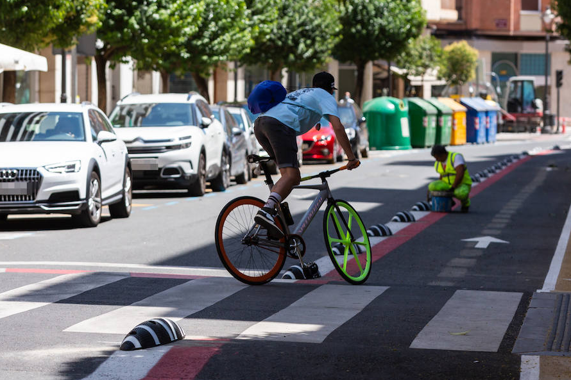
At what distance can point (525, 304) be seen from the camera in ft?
33.1

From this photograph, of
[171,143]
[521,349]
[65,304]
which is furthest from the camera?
[171,143]

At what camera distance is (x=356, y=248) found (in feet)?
36.6

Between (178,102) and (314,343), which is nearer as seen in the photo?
(314,343)

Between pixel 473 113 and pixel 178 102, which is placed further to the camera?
pixel 473 113

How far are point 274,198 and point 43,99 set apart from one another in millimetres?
29384

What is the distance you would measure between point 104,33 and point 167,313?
25550 mm

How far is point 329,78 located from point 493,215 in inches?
369

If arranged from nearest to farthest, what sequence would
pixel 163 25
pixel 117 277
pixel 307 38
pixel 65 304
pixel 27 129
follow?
pixel 65 304, pixel 117 277, pixel 27 129, pixel 163 25, pixel 307 38

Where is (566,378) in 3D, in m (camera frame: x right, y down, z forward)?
(1.51, 1.01, 7.17)

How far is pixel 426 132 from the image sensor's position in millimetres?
50156

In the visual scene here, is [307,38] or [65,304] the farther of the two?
[307,38]

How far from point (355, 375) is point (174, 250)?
711 cm

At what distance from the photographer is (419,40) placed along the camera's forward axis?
6995cm

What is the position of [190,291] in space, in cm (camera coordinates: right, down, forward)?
(-74, 79, 1047)

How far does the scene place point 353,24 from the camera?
59.7 m

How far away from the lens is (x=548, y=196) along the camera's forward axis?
80.5ft

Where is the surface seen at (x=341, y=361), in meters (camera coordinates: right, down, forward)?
(0.32, 0.96, 7.55)

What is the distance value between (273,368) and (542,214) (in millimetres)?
13472

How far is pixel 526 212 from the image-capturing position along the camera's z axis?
804 inches

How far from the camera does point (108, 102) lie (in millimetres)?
45011

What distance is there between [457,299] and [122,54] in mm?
26540

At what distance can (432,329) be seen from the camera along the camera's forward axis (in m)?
8.71
